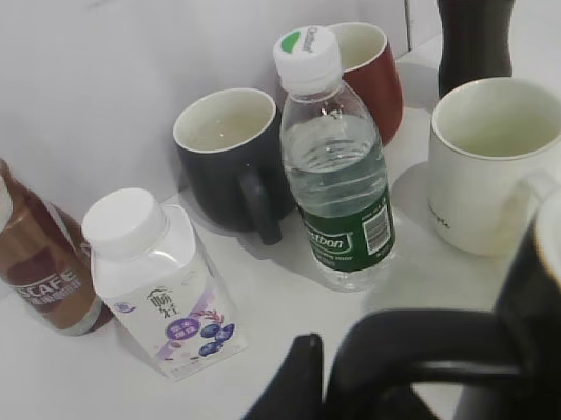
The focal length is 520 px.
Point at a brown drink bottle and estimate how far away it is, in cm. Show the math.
Pixel: (35, 264)
Edge pixels: (4, 281), (63, 219)
Apparent size = √((63 − 4)² + (281 − 219)²) = 86 px
Real size ≈ 5.2 cm
Distance from the camera = focal length × real size / apparent size = 520 × 5.2 / 86 = 31.4 cm
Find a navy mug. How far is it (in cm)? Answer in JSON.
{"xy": [228, 153], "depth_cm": 35.3}
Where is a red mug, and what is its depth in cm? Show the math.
Pixel: (367, 74)
Edge pixels: (356, 22), (390, 140)
Apparent size = √((390 − 356)² + (140 − 22)²) = 123 px
Real size ≈ 10.5 cm
Distance from the camera = focal length × real size / apparent size = 520 × 10.5 / 123 = 44.4 cm
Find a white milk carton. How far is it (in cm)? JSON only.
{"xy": [161, 278], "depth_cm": 27.6}
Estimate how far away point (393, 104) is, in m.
0.449
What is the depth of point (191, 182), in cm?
39.3
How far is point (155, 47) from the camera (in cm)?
39.1
